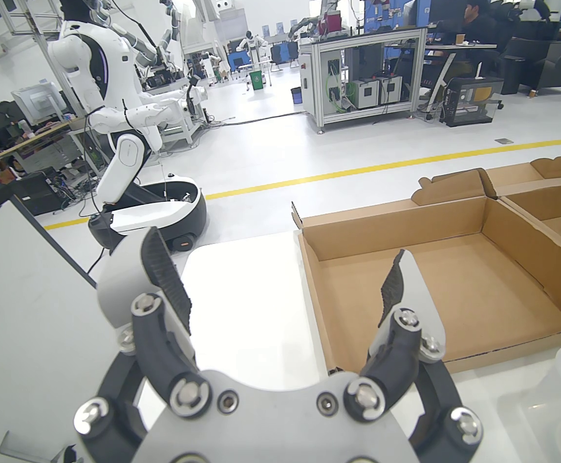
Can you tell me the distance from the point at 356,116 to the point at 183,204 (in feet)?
7.686

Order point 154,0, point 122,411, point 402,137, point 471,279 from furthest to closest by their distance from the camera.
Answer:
point 154,0 → point 402,137 → point 471,279 → point 122,411

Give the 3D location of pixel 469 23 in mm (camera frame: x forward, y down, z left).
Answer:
(2309, -2201, -2000)

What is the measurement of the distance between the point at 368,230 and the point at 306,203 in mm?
1417

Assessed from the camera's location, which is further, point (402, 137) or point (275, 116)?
point (275, 116)

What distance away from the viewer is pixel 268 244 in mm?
469

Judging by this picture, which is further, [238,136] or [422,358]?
[238,136]

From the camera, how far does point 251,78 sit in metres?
5.437

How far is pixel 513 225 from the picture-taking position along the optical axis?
1.088ft

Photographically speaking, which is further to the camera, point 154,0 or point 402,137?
point 154,0

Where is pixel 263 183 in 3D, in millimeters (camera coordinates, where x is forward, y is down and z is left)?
(2132, -432, 152)

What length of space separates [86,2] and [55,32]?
2874mm

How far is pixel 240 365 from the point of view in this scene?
0.296m

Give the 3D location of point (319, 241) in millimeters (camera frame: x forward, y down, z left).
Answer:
(396, 17, -65)

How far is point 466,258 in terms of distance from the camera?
0.358m

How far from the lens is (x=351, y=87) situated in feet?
9.164

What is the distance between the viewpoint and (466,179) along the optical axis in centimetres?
41.3

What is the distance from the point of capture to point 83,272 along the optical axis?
0.501 m

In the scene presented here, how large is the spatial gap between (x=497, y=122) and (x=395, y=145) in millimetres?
1238

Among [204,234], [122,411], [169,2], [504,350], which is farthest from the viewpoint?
[169,2]

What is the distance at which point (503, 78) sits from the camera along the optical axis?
2.294m

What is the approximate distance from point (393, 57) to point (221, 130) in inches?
102.81

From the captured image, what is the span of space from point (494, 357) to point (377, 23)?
3.890m
